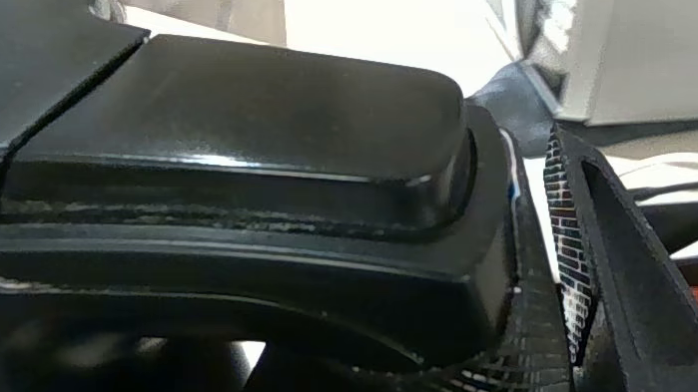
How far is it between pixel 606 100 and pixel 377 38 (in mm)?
292

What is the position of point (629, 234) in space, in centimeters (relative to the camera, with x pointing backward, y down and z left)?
(-8.8, 0.6, -4.0)

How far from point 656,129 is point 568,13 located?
0.454 ft

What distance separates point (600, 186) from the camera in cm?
10.0

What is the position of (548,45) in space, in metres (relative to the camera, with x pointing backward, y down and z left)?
(-0.547, -0.131, -0.175)

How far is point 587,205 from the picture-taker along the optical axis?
0.312ft

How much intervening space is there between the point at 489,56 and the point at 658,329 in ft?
2.13

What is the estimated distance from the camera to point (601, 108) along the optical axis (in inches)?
20.62

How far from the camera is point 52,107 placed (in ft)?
0.21

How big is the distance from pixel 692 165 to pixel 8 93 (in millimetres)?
539

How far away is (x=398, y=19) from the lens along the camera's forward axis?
762mm

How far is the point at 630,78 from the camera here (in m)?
0.51

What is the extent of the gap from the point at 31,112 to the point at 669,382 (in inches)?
2.75

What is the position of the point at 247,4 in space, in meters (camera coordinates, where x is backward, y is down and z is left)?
(-1.556, -0.451, 0.236)

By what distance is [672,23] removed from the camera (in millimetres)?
480

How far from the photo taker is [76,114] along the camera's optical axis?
0.06 metres

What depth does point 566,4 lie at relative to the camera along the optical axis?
0.50m
